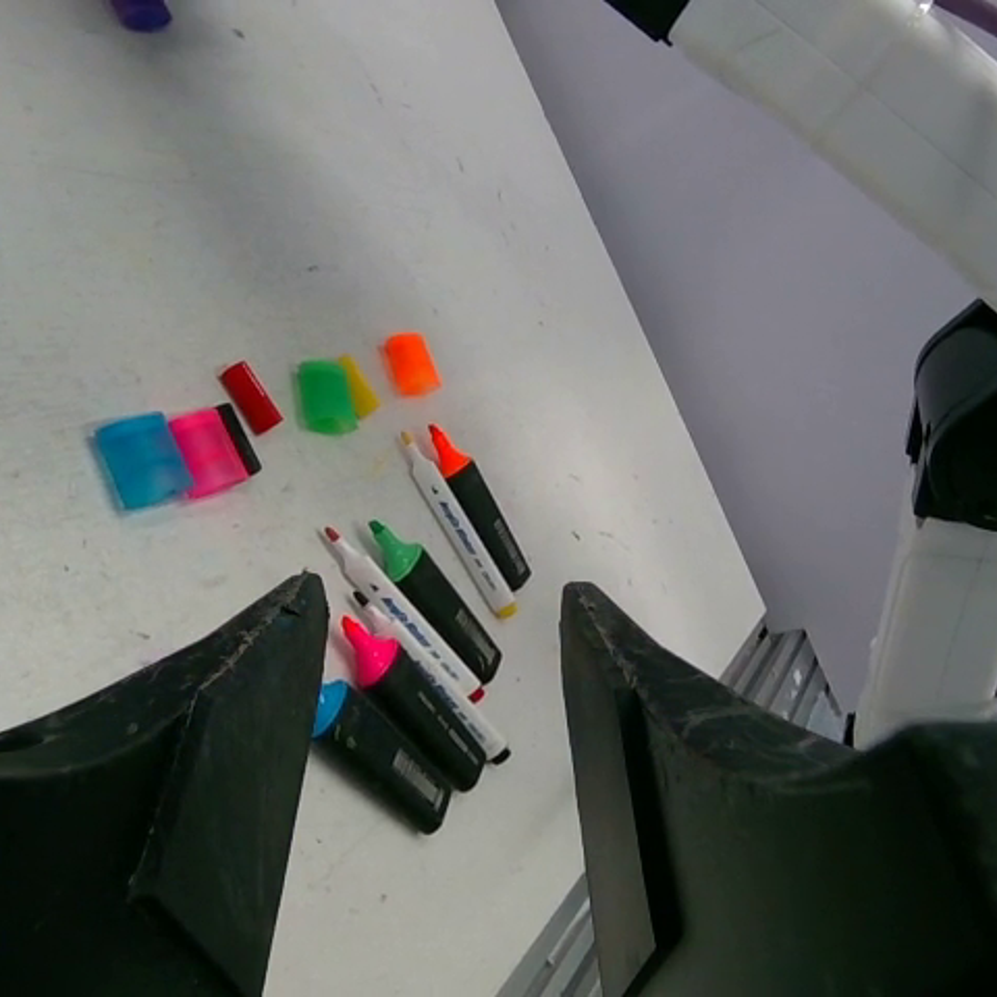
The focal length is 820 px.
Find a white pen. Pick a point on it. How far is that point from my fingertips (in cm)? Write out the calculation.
Where the fingertips would meet: at (439, 598), depth ≈ 14.9 cm
White pen: at (362, 570), depth ≈ 36.1 cm
Ahead = object depth − fingertip depth = 36.1 − 14.9 = 21.2 cm
Right of the fingertips ≈ -4.1 cm
Down from the fingertips ≈ 1.1 cm
Distance = √(ahead² + right² + down²) = √(21.2² + (-4.1)² + 1.1²) = 21.6 cm
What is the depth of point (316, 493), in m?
0.36
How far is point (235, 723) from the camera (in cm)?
9.6
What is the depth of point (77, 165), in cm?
32.4
